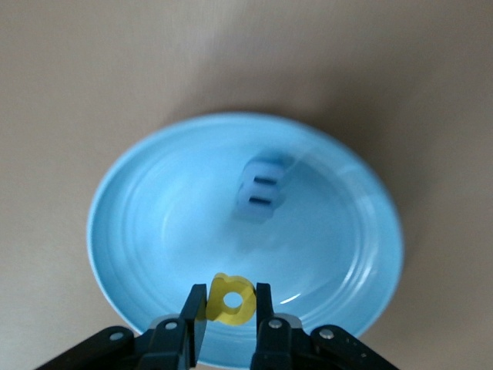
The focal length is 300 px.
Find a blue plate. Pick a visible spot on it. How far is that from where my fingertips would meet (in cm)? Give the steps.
Where the fingertips would meet: at (230, 301), depth: about 16.4 cm
Blue plate: at (183, 212), depth: about 20.2 cm
Ahead = object depth - fingertip depth = 20.2 - 16.4 = 3.8 cm
Right of the fingertips: about -3.4 cm
Down from the fingertips: about -4.6 cm
Straight-line distance = sqrt(ahead^2 + right^2 + down^2) = sqrt(3.8^2 + (-3.4)^2 + (-4.6)^2) = 6.9 cm
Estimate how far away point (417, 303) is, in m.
0.229
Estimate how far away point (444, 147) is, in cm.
17.7
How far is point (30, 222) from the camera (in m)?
0.216
